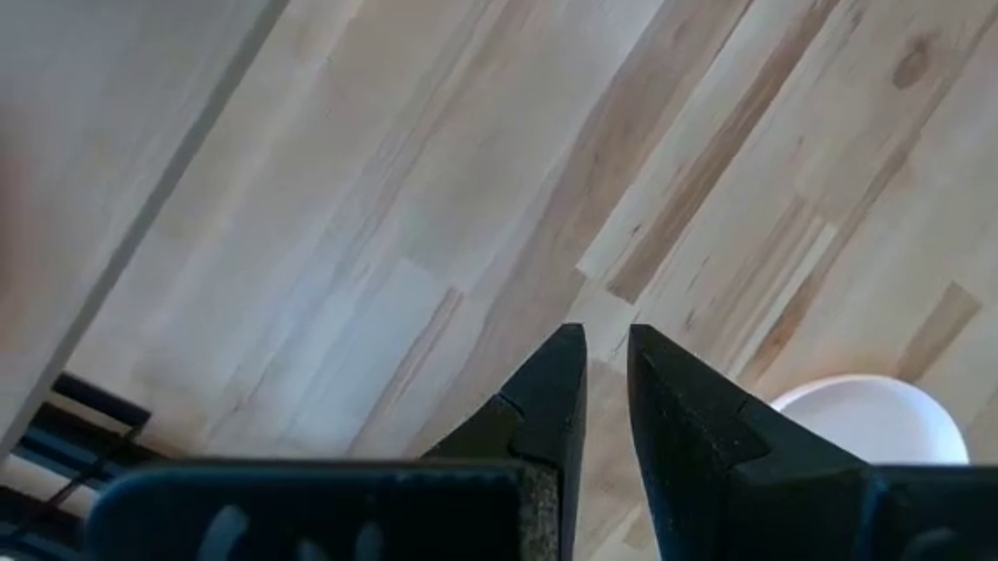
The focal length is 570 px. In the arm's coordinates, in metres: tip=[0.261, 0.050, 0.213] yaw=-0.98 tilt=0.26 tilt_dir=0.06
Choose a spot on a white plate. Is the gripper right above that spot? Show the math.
White plate: at (873, 413)
Spot straight below the gripper: (528, 238)
Offset right in the image ≈ 0.235 m
Offset up in the image ≈ -0.125 m
Image right, in the arm's axes = (cos(yaw), sin(yaw)) = (cos(-0.98), sin(-0.98)) = (0.557, -0.830)
Image up, in the arm's axes = (-sin(yaw), cos(yaw)) = (0.830, 0.557)
Move = offset right * image right + offset up * image up = 0.235 * (0.557, -0.830) + (-0.125) * (0.830, 0.557) = (0.027, -0.265) m
New position = tip + move = (0.261, 0.050) + (0.027, -0.265) = (0.288, -0.215) m
Distance to move = sqrt(0.027^2 + (-0.265)^2) = 0.266 m
Lined up (within 0.02 m)? 0.266 >= 0.02, so no
